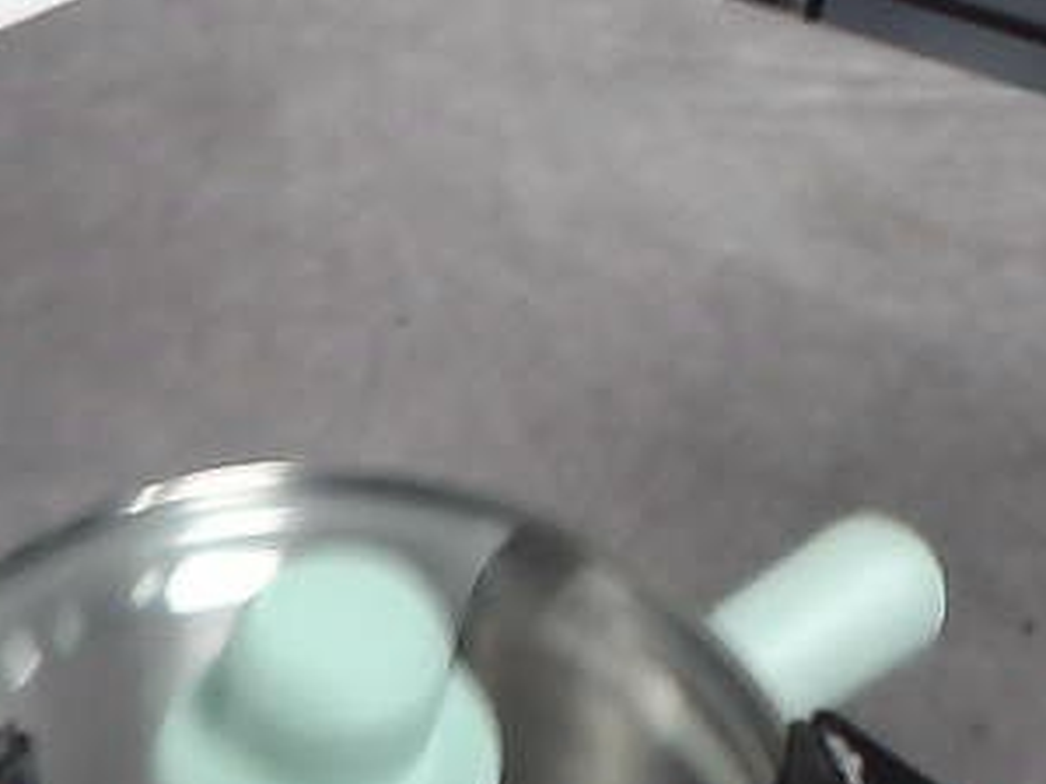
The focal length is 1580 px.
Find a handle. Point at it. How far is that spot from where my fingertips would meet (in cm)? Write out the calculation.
Where the fingertips would meet: pixel (426, 772), depth ≈ 12.3 cm
Handle: pixel (851, 600), depth ≈ 33.1 cm
Ahead = object depth − fingertip depth = 33.1 − 12.3 = 20.8 cm
Right of the fingertips ≈ 9.0 cm
Down from the fingertips ≈ 1.4 cm
Straight-line distance = √(ahead² + right² + down²) = √(20.8² + 9.0² + 1.4²) = 22.7 cm
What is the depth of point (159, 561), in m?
0.293
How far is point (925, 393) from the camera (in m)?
0.592
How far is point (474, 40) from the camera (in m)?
0.806
